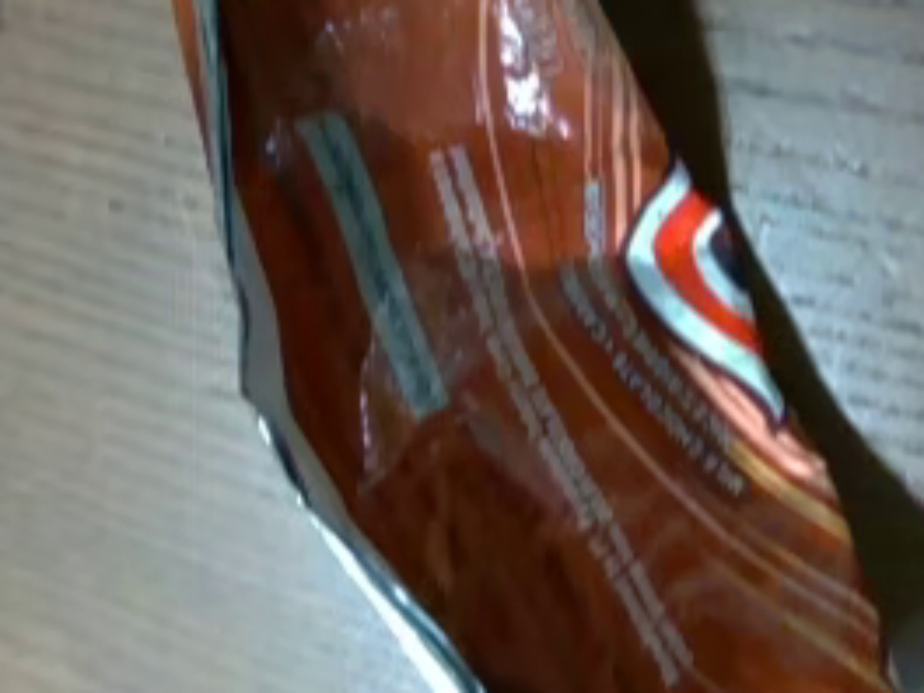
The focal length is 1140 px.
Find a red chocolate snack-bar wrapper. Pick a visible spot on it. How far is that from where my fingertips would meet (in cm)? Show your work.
Where the fingertips would meet: at (431, 611), depth: about 9.5 cm
Red chocolate snack-bar wrapper: at (558, 467), depth: about 11.2 cm
Forward = object depth - fingertip depth = 11.2 - 9.5 = 1.7 cm
Right of the fingertips: about 1.2 cm
Down from the fingertips: about -0.8 cm
Straight-line distance = sqrt(forward^2 + right^2 + down^2) = sqrt(1.7^2 + 1.2^2 + (-0.8)^2) = 2.2 cm
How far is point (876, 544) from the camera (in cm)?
12.6
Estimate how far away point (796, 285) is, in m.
0.12
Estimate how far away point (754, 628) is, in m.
0.11
